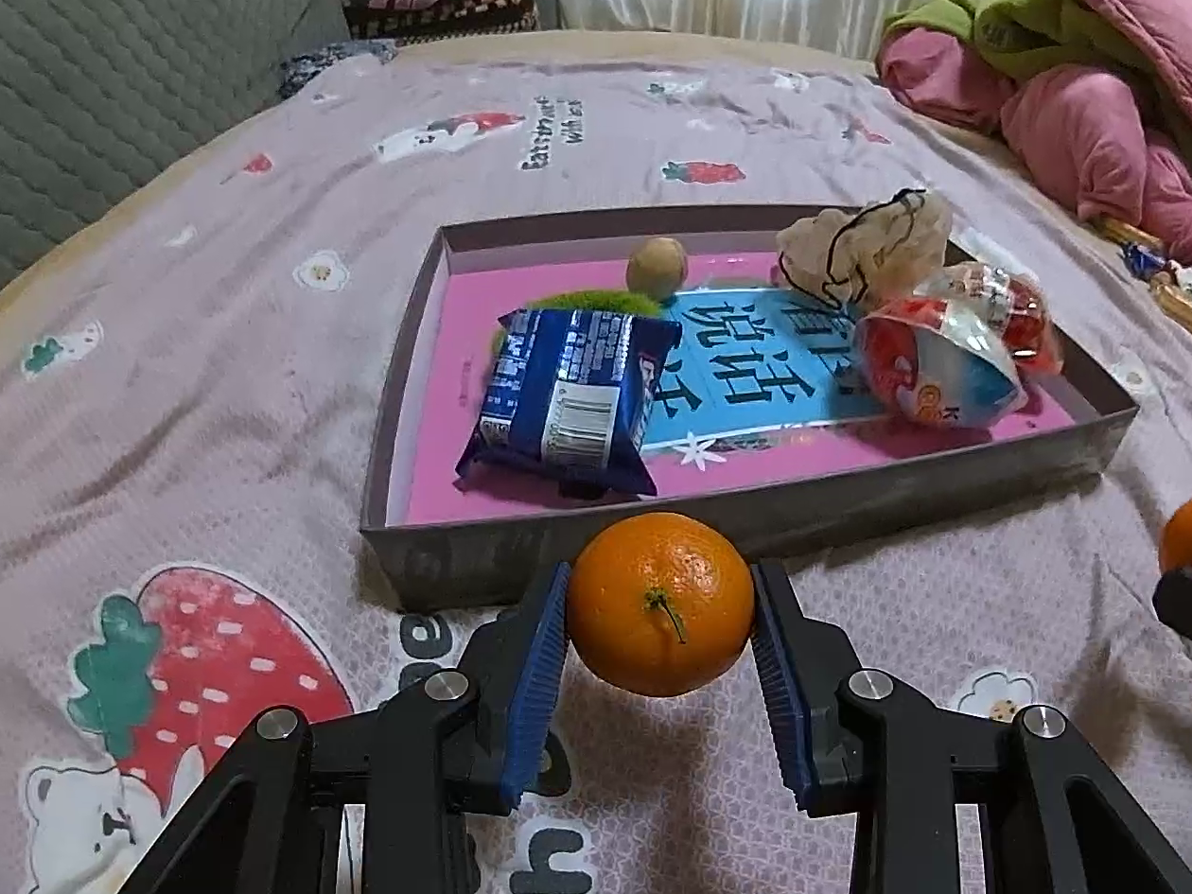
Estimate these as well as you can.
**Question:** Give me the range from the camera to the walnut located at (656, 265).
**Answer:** 28.0 cm

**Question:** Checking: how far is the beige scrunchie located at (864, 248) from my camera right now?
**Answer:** 26.0 cm

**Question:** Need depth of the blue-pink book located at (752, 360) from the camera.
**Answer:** 25.9 cm

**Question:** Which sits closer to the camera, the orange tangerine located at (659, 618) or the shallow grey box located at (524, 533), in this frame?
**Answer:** the orange tangerine

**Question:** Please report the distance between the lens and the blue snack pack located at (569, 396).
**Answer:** 18.7 cm

